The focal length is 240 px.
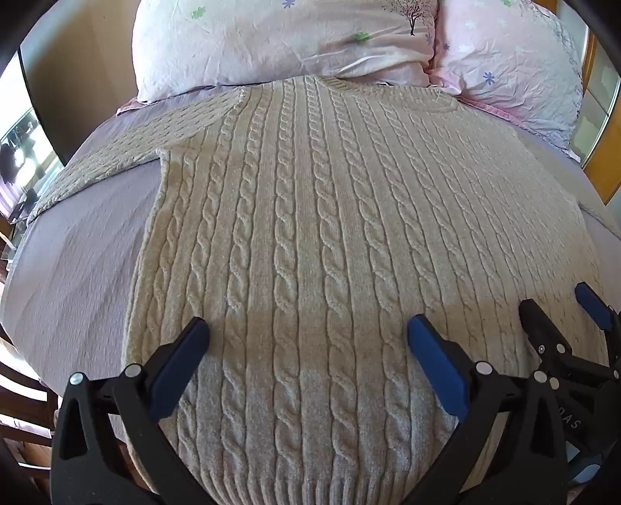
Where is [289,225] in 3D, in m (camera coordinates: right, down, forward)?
(-0.012, -0.017, 0.142)

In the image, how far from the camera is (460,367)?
65 mm

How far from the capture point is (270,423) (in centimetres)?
8.8

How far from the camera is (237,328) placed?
0.365 feet

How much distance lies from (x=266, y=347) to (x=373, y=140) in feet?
0.616

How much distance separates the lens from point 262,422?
0.289ft

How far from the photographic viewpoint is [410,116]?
8.81 inches

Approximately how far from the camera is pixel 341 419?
0.088 metres

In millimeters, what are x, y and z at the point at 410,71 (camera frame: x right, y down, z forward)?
(153, -278, 258)

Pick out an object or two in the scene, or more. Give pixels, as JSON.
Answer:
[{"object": "cream cable-knit sweater", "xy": [311, 218]}, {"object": "dark screen", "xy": [71, 84]}, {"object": "lilac sheet", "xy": [78, 249]}]

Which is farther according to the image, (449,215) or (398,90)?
(398,90)

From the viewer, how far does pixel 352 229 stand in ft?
0.462

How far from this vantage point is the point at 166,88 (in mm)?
274

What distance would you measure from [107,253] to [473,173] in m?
0.325

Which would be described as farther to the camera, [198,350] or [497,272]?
[497,272]

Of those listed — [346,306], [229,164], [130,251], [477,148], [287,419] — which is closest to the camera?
[287,419]

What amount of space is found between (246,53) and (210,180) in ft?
0.787

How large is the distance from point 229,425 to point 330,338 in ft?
0.216
